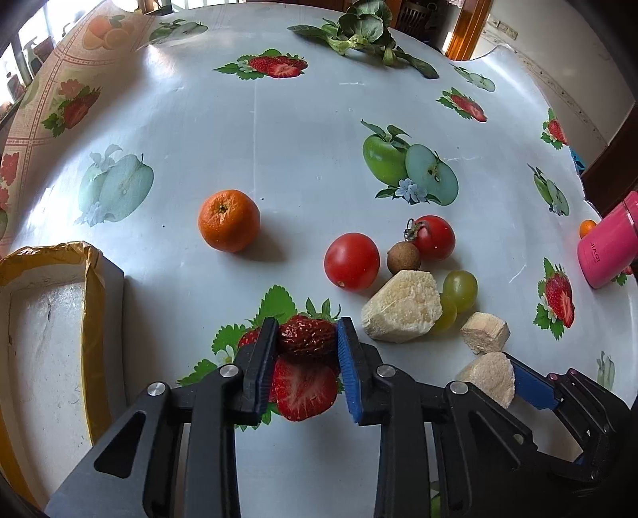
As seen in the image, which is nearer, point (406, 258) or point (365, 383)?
point (365, 383)

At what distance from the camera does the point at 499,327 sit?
4.08 inches

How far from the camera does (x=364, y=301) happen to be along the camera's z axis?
138mm

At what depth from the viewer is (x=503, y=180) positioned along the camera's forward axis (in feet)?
0.624

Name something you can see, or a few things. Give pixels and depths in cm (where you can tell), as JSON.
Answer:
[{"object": "pink cylindrical container", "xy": [610, 245]}, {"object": "dark red wrinkled strawberry", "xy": [306, 336], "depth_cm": 10.9}, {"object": "round table", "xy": [278, 132], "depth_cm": 17.0}]

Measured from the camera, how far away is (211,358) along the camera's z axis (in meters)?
0.118

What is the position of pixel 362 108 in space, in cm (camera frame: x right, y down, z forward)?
(5.1, -14.0, 18.9)

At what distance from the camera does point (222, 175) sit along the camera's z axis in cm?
15.8

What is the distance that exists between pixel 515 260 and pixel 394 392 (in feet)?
0.591

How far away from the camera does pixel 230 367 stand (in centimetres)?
7.9

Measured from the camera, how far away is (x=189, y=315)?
12.7 centimetres

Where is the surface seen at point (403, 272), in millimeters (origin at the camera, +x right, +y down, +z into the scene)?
(47, 5, 113)

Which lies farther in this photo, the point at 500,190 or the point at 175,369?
the point at 500,190

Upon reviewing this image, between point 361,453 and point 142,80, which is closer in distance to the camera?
point 361,453

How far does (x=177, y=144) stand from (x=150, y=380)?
6.73 inches

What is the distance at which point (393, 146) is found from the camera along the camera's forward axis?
18.0 cm

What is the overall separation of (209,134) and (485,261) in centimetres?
23.6

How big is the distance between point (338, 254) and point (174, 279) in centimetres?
9.8
